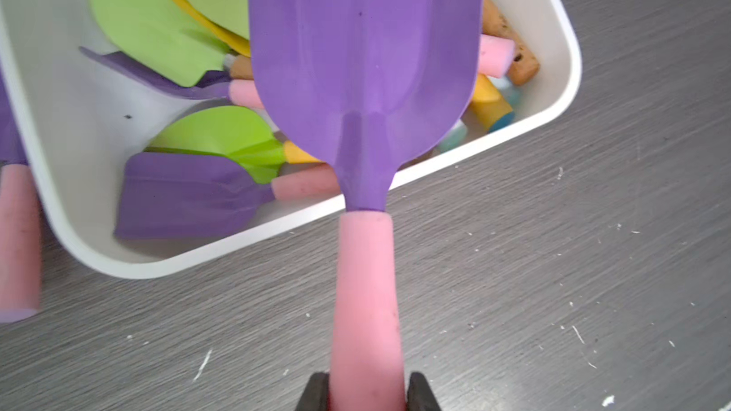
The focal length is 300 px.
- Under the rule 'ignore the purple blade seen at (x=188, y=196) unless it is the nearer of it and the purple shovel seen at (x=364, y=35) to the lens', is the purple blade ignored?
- Yes
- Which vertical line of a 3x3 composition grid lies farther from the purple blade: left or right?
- Right
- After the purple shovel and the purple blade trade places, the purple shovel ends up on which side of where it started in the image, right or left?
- Left
